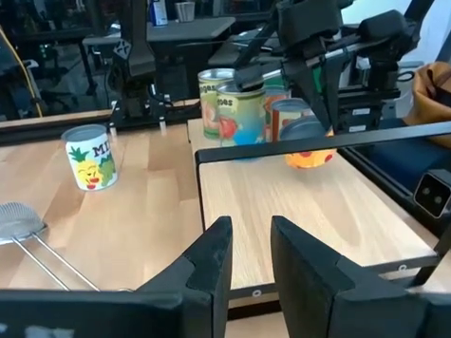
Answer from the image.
If the robot finishes with the pineapple can at (86, 138) and moves on to the yellow-green labelled can at (240, 105), is its sideways motion in the image to the left or right?
A) left
B) right
B)
Would shifting the yellow-green labelled can at (240, 105) a little to the left in the picture bring it closer to the pineapple can at (86, 138) there?
A) yes
B) no
A)
